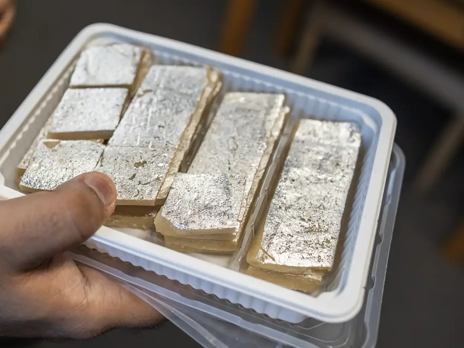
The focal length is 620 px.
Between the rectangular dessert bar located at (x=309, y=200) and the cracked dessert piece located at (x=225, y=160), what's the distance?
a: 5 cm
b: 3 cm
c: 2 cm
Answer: a: 5 cm
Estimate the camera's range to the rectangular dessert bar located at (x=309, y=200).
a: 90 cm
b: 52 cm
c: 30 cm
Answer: c: 30 cm
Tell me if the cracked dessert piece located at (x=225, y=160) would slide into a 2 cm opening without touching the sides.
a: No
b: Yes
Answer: a: No
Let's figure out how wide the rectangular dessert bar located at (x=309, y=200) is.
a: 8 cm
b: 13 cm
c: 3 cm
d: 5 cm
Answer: c: 3 cm
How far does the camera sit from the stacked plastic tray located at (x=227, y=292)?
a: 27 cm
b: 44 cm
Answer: a: 27 cm
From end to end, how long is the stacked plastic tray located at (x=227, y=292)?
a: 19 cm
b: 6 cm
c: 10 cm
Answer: a: 19 cm
